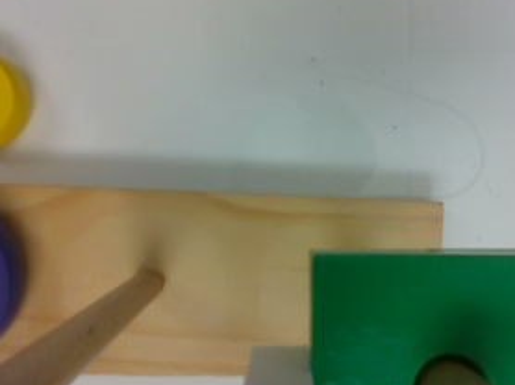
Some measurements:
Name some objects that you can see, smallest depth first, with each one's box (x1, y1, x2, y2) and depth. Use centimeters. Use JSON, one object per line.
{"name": "blue round block", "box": [0, 222, 26, 335], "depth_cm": 25.2}
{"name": "yellow round object", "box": [0, 57, 31, 146], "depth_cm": 26.8}
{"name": "wooden peg board", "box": [0, 185, 443, 376], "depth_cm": 26.9}

